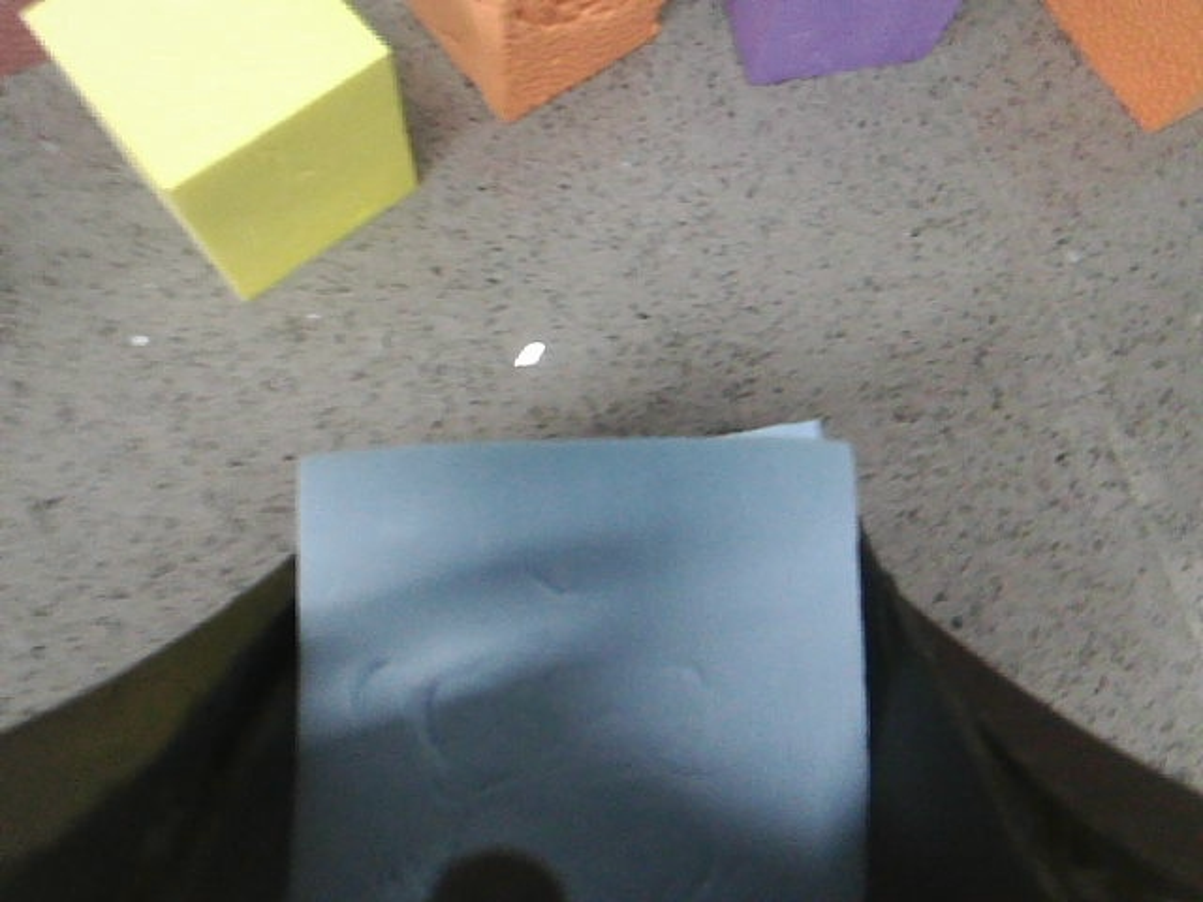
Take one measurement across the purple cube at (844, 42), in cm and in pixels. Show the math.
True size ≈ 6.3 cm
Edge pixels: (735, 42), (937, 42)
Size in the image = 937 - 735 = 202 px
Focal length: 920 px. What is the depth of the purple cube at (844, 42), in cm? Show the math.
Distance from the camera = focal length × true size / size in the image = 920 × 6.3 / 202 = 28.7 cm
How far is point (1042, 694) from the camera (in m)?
0.240
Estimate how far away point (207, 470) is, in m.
0.243
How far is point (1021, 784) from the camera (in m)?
0.074
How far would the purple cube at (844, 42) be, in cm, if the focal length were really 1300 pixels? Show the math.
Distance from the camera = focal length × true size / size in the image = 1300 × 6.3 / 202 = 40.5 cm
